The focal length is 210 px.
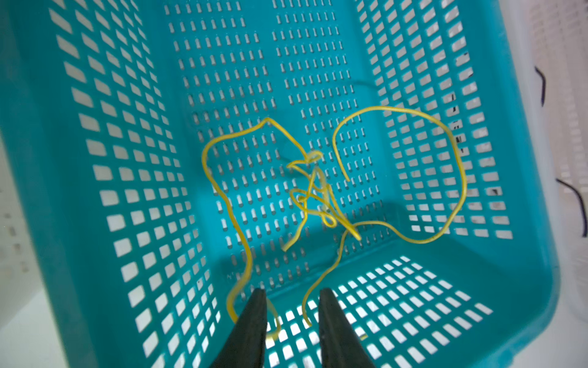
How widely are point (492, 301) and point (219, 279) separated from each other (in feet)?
0.678

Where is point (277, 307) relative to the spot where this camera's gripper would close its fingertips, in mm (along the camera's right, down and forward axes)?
(-14, 49, 84)

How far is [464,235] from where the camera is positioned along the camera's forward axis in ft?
0.577

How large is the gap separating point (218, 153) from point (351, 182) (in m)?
0.133

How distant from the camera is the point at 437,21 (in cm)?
15.7

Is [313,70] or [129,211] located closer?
[129,211]

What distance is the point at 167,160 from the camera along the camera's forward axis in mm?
147

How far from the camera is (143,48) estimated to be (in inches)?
6.03

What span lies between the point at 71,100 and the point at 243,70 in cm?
13.4

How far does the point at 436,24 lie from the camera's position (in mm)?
157

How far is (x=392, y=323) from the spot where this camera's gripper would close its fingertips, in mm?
98

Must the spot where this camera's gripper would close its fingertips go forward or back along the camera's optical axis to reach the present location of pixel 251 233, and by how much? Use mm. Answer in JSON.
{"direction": "forward", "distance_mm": 92}

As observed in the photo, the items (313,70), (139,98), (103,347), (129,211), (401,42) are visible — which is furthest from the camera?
(313,70)

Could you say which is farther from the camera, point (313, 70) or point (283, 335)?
point (313, 70)

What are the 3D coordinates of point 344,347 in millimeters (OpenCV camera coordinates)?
(15, 46, 62)

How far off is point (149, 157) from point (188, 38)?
0.115 metres

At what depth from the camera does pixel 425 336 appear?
0.134m

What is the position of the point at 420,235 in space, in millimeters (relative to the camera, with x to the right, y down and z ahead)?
(130, 49, 209)

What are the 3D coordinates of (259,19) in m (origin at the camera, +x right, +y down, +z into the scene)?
(-0.033, -0.148, 0.198)

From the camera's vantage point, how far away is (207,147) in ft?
0.585

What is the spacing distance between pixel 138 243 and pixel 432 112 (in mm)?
225

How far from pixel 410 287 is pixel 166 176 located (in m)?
0.207

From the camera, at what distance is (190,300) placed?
131mm

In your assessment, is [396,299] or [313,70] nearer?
[396,299]

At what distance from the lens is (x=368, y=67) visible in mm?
215

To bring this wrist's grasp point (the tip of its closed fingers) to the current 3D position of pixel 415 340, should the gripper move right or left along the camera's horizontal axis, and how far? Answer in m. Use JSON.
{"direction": "right", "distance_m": 0.080}

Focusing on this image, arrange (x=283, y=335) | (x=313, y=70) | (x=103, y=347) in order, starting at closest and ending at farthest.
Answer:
(x=103, y=347) < (x=283, y=335) < (x=313, y=70)
